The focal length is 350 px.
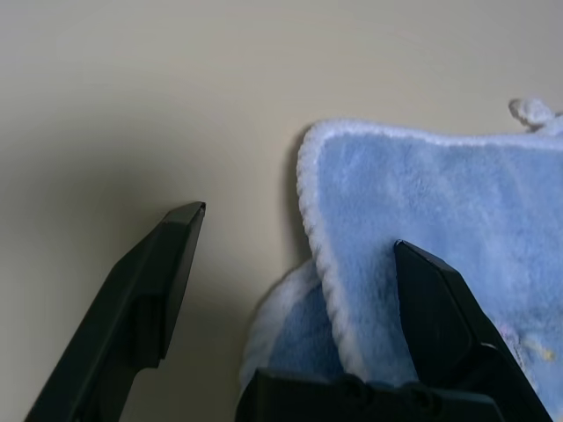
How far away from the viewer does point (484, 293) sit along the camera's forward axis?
0.509 ft

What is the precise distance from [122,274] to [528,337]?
16.8 centimetres

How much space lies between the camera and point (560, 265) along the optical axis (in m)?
0.168

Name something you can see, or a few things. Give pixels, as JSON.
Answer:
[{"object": "towel", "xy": [440, 193]}]

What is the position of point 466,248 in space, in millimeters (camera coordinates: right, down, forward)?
(85, 16, 159)

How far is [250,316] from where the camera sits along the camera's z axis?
129 mm

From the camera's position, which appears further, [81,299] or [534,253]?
[534,253]

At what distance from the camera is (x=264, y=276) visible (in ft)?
0.439

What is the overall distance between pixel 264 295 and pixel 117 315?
6.9 centimetres

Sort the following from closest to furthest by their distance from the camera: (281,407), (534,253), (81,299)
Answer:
(281,407)
(81,299)
(534,253)

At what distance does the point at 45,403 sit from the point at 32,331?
69 mm

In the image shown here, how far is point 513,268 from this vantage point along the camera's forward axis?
162 mm

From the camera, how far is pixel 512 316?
155mm

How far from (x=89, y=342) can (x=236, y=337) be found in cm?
6.8

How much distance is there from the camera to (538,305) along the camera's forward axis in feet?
0.522

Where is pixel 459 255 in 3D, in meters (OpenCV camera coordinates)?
(0.081, 0.019, 0.157)

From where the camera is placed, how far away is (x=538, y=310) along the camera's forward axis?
158 mm
